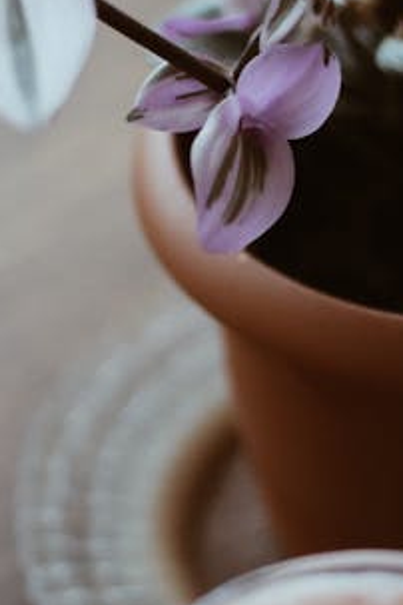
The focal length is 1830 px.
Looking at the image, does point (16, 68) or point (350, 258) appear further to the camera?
point (350, 258)

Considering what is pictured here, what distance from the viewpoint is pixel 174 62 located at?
0.39 meters

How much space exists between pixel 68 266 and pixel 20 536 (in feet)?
0.42

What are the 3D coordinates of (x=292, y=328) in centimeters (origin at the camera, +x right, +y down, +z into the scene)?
(2, 1, 42)

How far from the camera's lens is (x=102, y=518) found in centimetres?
56

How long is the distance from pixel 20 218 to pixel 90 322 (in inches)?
2.6

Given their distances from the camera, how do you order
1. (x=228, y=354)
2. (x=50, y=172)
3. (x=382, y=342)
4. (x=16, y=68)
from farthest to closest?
(x=50, y=172)
(x=228, y=354)
(x=382, y=342)
(x=16, y=68)

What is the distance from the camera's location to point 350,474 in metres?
0.46

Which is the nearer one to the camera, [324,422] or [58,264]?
[324,422]

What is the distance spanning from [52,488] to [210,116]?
0.22m

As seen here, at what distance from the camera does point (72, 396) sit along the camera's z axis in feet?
1.97

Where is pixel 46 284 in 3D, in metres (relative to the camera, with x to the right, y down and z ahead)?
(-0.05, -0.01, 0.65)

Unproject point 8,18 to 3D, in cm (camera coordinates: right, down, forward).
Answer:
(-4, -5, 35)

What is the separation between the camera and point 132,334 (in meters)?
0.62

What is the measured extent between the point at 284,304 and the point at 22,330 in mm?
225

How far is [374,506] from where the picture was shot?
0.47 meters

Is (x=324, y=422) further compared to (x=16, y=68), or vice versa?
(x=324, y=422)

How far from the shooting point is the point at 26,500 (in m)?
0.57

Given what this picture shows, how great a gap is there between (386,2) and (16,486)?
7.5 inches

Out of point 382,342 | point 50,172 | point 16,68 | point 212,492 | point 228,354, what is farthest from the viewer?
point 50,172

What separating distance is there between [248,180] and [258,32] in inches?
1.3

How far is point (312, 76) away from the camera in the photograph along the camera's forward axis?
0.37 metres

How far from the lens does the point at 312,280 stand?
1.50ft
